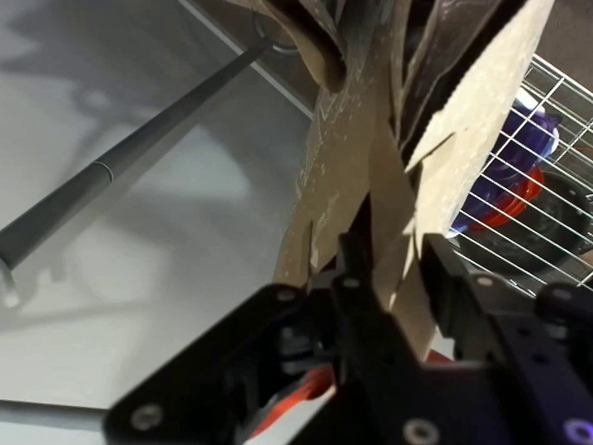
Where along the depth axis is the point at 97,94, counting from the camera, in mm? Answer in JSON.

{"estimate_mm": 825}

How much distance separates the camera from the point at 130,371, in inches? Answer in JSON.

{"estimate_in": 20.3}

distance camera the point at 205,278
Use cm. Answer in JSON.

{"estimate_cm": 69.4}

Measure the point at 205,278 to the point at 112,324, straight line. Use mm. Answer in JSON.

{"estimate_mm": 176}

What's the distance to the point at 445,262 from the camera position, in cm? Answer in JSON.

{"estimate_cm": 14.5}

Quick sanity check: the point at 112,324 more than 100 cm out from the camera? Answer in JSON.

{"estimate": false}

